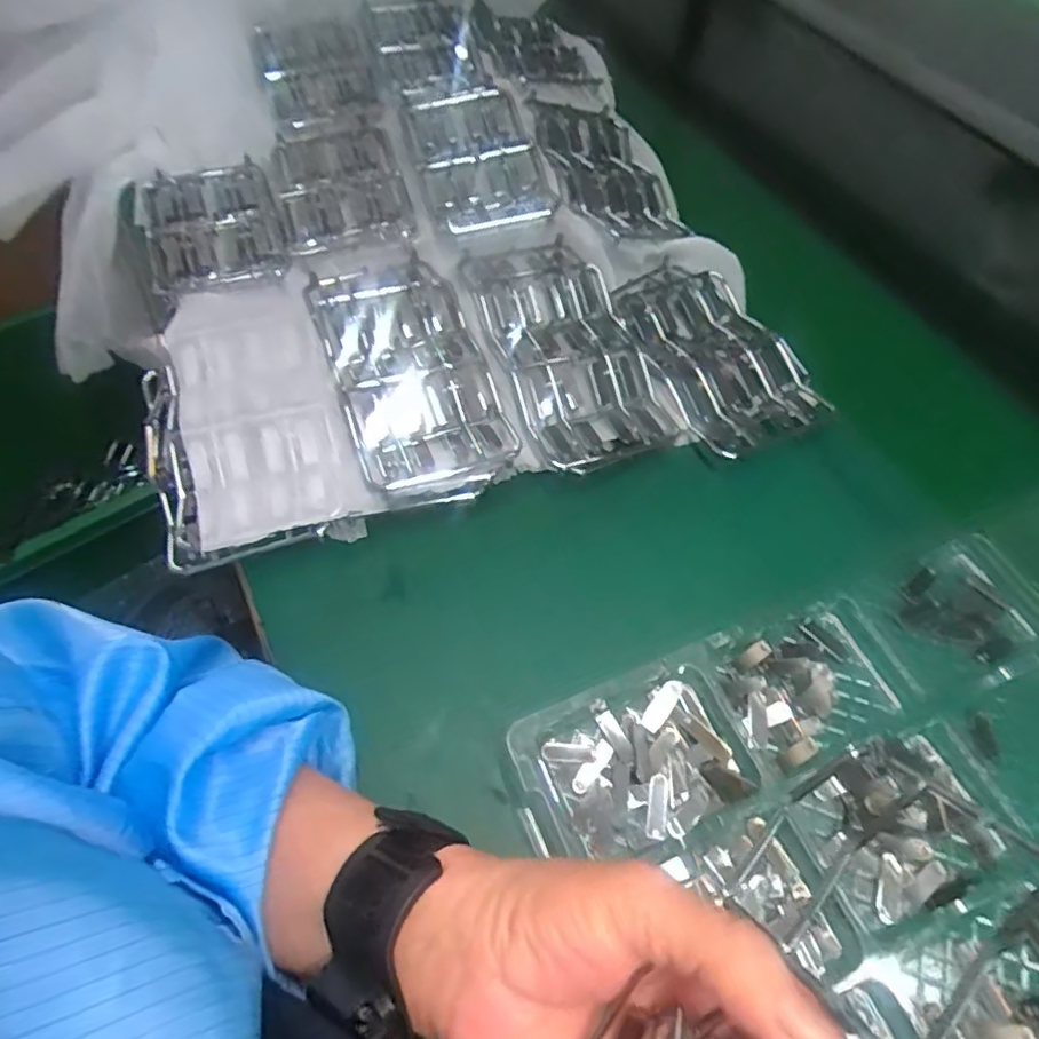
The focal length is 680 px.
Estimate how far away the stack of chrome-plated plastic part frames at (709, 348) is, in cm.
47.3
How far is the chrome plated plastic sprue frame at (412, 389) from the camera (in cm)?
43.1
